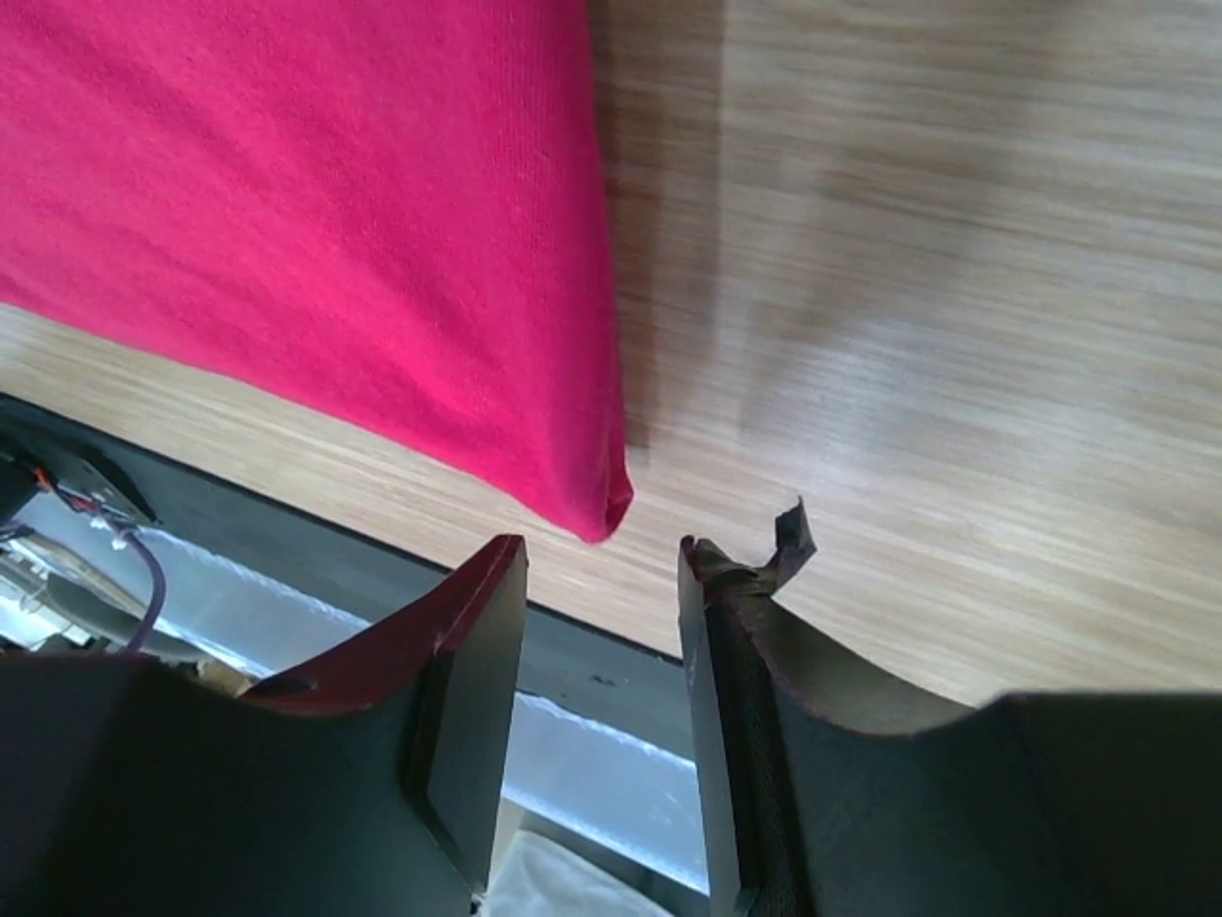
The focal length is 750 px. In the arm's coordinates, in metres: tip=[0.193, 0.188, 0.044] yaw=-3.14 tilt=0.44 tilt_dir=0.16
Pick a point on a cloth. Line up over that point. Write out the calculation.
Cloth: pixel (333, 205)
Spot straight below the gripper: (669, 421)
Gap right in the picture ≈ -0.064 m
Gap up in the picture ≈ 0.048 m
Picture right, in the arm's axes = (cos(yaw), sin(yaw)) = (cos(-3.14), sin(-3.14)) = (-1.000, -0.002)
Picture up, in the arm's axes = (-sin(yaw), cos(yaw)) = (0.002, -1.000)
Move = gap right · picture right + gap up · picture up = -0.064 · (-1.000, -0.002) + 0.048 · (0.002, -1.000) = (0.064, -0.048) m
Goal = tip + move = (0.193, 0.188) + (0.064, -0.048) = (0.257, 0.140) m
Distance to move = √(0.064² + (-0.048)²) = 0.080 m
Lined up to begin with (within 0.02 m)? 0.080 ≥ 0.02, so no
